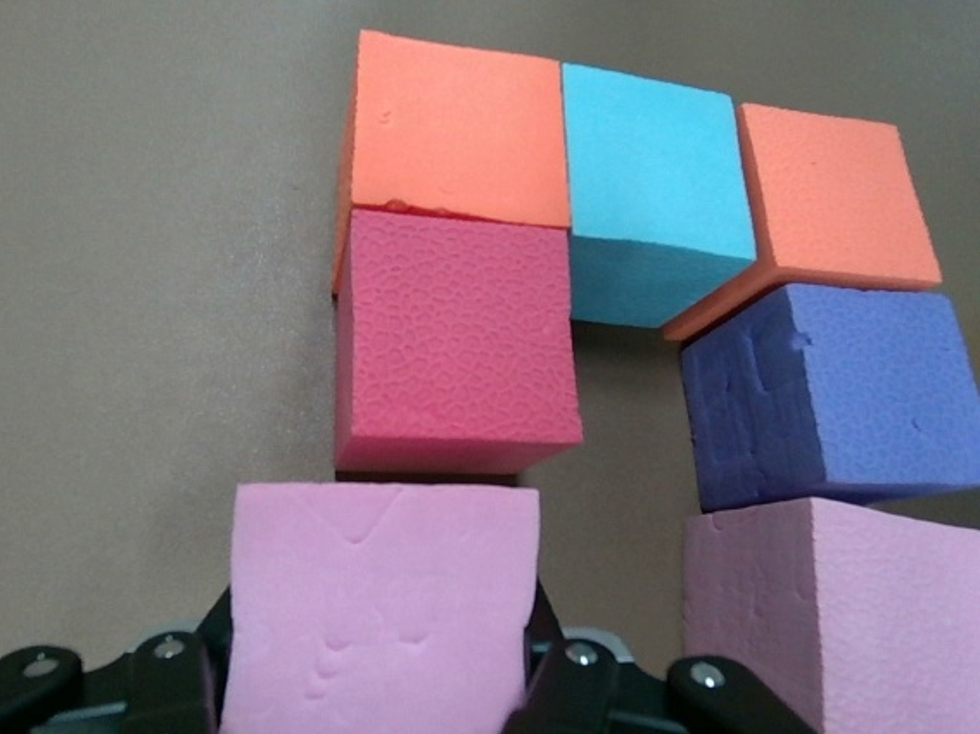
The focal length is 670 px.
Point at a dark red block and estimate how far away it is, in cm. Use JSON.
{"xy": [453, 341], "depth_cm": 16.8}
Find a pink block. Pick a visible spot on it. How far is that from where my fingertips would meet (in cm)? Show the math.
Where the fingertips would meet: at (390, 609), depth ≈ 16.4 cm
Pink block: at (379, 634), depth ≈ 12.0 cm
Ahead = object depth - fingertip depth = 12.0 - 16.4 = -4.4 cm
Right of the fingertips ≈ 0.1 cm
Down from the fingertips ≈ -1.2 cm
Total distance = √(ahead² + right² + down²) = √((-4.4)² + 0.1² + (-1.2)²) = 4.6 cm
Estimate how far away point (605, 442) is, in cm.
23.4
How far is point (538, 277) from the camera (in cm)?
17.9
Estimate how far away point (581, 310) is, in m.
0.235
